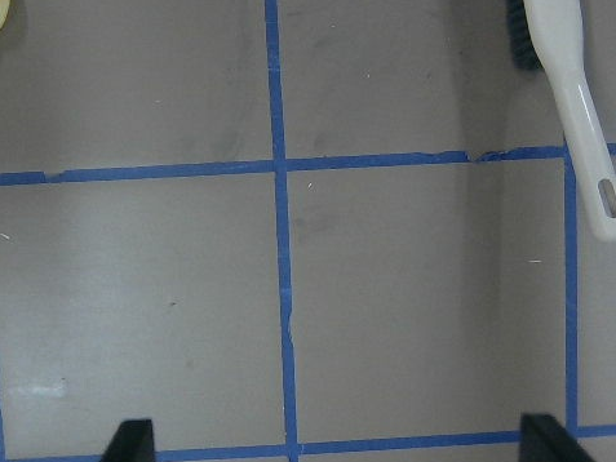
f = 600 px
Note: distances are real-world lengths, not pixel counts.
[request] Distance of the point at [385, 31] relative to the point at [435, 367]?
[reply] 278mm
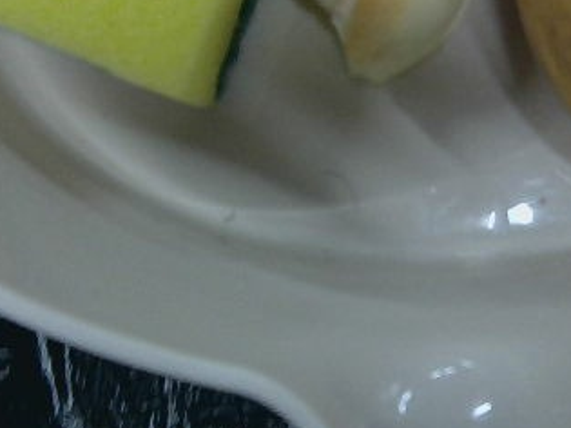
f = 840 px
[request] Distance of the point at [82, 104] relative to the point at [477, 336]?
[reply] 81mm
